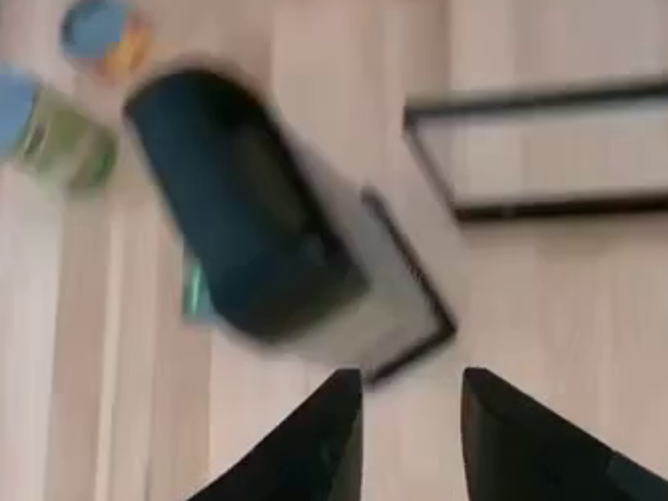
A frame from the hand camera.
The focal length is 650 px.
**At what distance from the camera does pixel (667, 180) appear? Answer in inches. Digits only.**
14.4

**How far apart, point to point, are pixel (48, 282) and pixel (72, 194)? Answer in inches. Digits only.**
3.0

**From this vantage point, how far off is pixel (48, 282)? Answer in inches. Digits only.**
20.8

